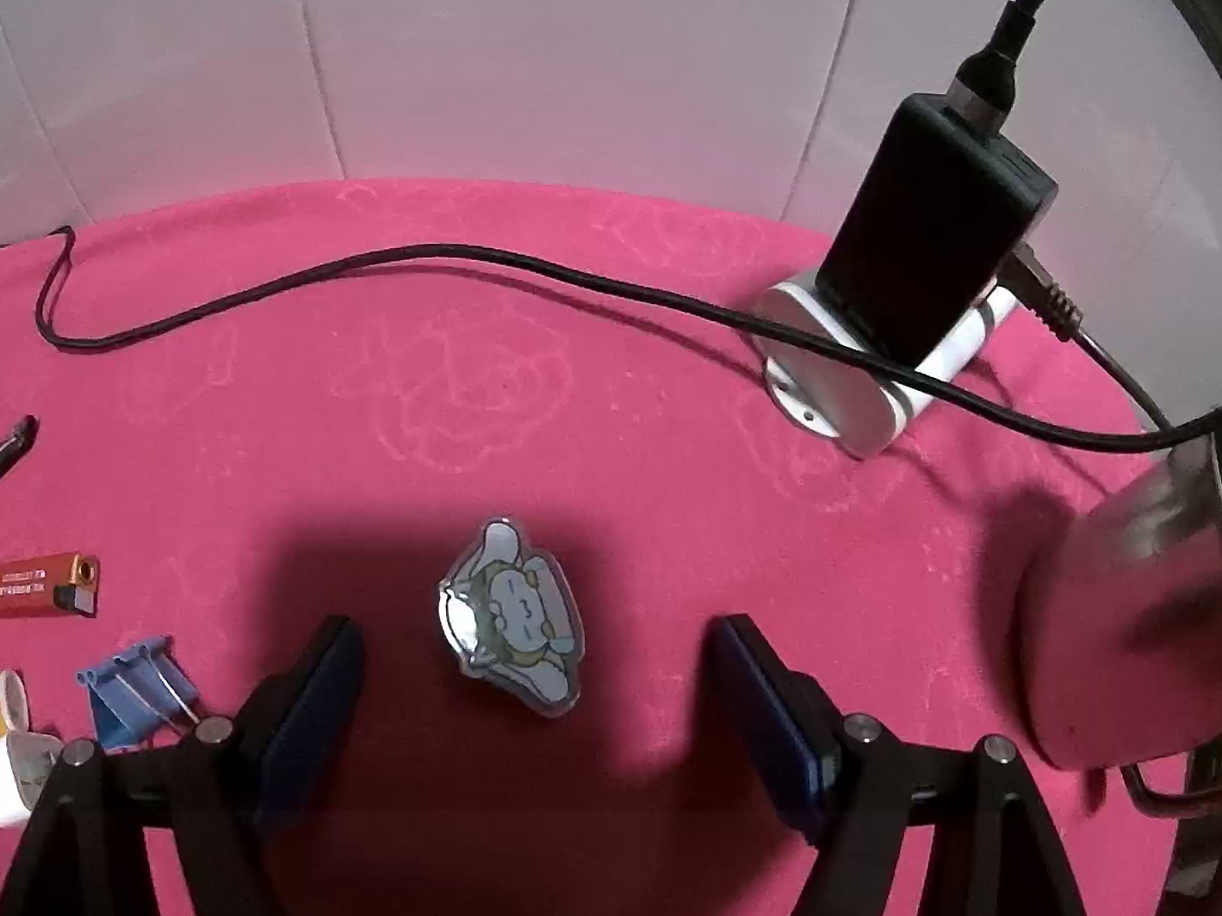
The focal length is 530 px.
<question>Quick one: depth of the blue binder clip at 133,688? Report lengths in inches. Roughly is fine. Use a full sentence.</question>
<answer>The blue binder clip at 133,688 is at a depth of 4 in.</answer>
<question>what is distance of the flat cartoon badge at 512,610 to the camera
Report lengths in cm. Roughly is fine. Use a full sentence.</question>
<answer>The z-distance from the camera to the flat cartoon badge at 512,610 is 11 cm.</answer>
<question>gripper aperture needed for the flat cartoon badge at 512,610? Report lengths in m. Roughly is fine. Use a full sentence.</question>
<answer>In reality, the flat cartoon badge at 512,610 is 0.03 m wide.</answer>
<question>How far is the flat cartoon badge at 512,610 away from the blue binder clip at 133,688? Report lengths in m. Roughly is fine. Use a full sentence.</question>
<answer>The flat cartoon badge at 512,610 and the blue binder clip at 133,688 sit about 0.09 m from each other.</answer>
